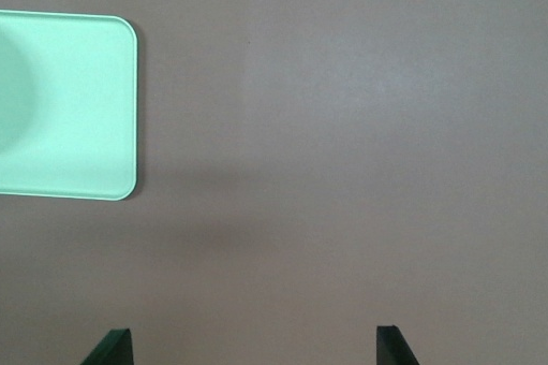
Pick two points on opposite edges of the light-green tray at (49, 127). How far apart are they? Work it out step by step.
Physical size ≈ 26.9 cm
Edges: (30, 195), (41, 13)
Size in the image = sqrt((41 - 30)^2 + (195 - 13)^2) = 182 px
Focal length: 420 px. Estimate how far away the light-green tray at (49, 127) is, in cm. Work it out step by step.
Distance = focal length * physical size / size in the image = 420 * 26.9 / 182 = 62.1 cm
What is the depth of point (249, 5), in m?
0.58
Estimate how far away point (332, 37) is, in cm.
59.0
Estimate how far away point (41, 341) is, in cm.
67.3
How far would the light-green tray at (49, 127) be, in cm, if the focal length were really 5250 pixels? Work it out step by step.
Distance = focal length * physical size / size in the image = 5250 * 26.9 / 182 = 776.0 cm
